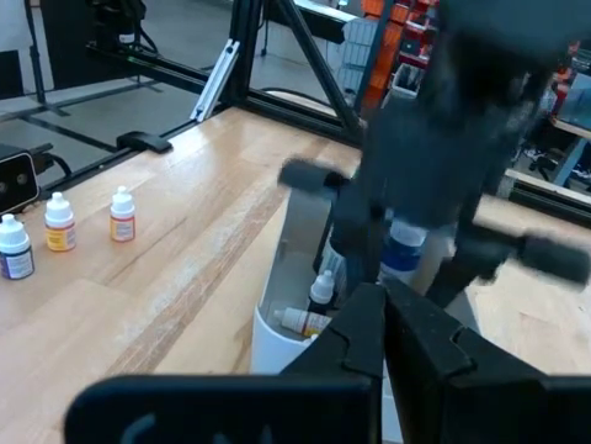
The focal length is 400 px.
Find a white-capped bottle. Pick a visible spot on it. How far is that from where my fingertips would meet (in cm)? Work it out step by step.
Where the fingertips would meet: at (381, 292), depth: about 10.9 cm
White-capped bottle: at (60, 222), depth: about 30.1 cm
Forward = object depth - fingertip depth = 30.1 - 10.9 = 19.2 cm
Right of the fingertips: about -22.6 cm
Down from the fingertips: about -2.0 cm
Straight-line distance = sqrt(forward^2 + right^2 + down^2) = sqrt(19.2^2 + (-22.6)^2 + (-2.0)^2) = 29.7 cm
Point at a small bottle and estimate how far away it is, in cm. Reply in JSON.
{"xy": [14, 247], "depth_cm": 26.9}
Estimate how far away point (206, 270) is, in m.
0.341
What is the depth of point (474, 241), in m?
0.206
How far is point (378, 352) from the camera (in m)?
0.066
